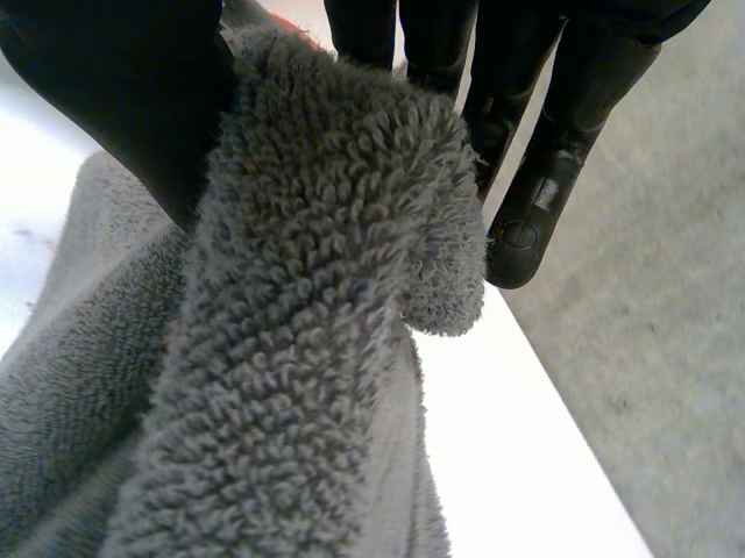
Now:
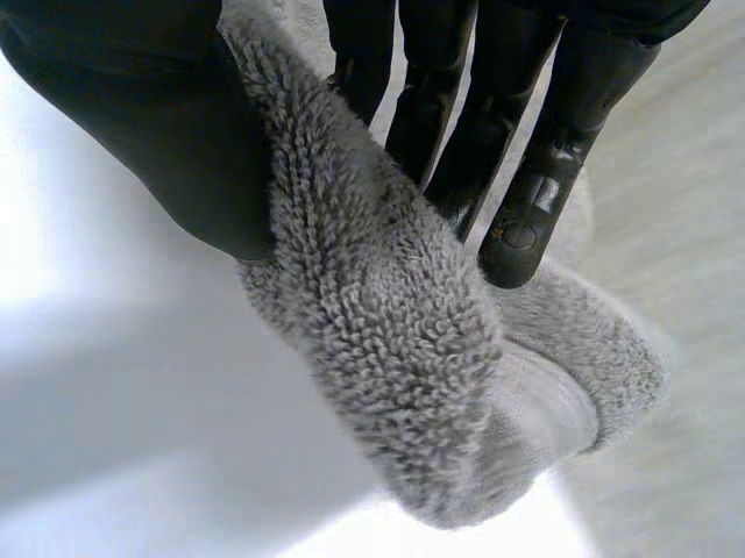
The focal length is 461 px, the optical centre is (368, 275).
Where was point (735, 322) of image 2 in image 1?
out of view
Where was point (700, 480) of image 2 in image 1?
out of view
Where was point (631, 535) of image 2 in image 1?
out of view
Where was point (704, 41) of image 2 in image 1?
[729, 156]
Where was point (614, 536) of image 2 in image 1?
out of view
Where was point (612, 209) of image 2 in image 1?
[664, 310]
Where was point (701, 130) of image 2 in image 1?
[740, 235]
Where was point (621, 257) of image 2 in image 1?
[678, 355]
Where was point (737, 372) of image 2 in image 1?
out of view
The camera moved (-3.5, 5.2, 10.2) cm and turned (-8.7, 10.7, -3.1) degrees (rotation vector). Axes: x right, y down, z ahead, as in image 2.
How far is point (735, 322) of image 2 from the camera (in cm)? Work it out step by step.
Same point in image 1: out of view, so can't triangulate
Depth by eye ≈ 53.5 cm
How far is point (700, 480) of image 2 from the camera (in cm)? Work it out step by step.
Same point in image 1: out of view, so can't triangulate
Depth by eye ≈ 55.4 cm
